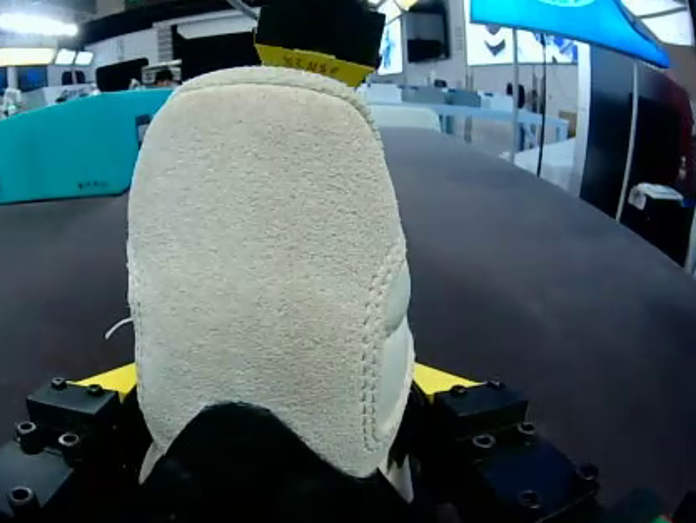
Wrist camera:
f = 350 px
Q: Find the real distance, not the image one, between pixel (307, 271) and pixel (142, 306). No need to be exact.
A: Best guess: 4 centimeters.
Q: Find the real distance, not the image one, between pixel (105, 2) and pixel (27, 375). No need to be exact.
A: Best guess: 715 centimeters.
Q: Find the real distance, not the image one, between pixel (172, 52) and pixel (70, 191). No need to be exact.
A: Best guess: 611 centimeters.
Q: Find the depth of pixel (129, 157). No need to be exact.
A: It's about 41 centimeters away.
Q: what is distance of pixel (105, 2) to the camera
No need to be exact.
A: It's roughly 387 centimeters from the lens.
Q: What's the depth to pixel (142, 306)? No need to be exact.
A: 6 centimeters, roughly.
